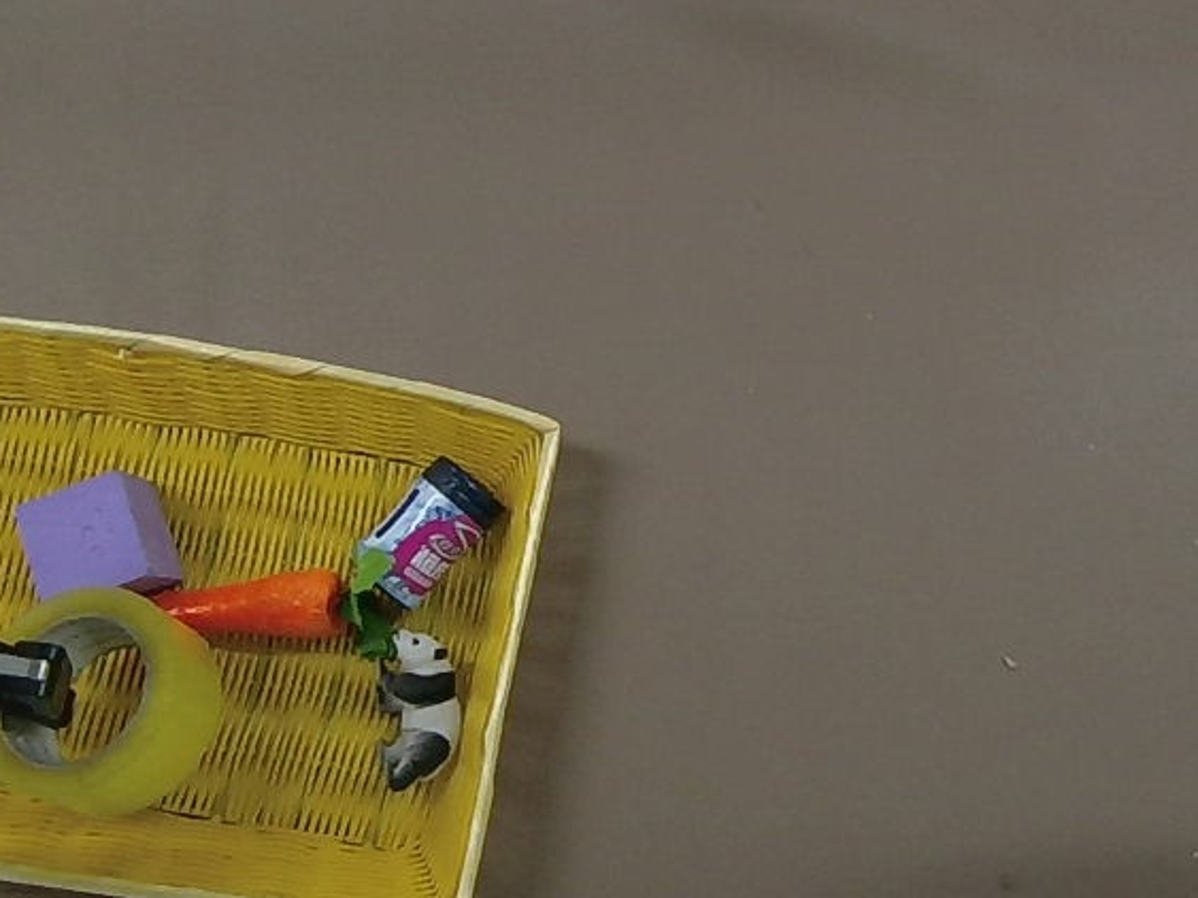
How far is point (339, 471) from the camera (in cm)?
86.9
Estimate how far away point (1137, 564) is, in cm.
87.7
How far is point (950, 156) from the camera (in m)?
0.91
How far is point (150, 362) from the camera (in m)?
0.83
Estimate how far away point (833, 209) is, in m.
0.90
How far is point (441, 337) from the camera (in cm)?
88.8
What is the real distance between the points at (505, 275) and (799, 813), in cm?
37.0
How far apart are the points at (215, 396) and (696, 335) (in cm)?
28.6
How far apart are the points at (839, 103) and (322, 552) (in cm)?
42.0
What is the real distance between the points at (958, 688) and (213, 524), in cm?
45.1
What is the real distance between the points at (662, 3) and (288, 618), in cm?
44.3
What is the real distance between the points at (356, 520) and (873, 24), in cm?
44.0
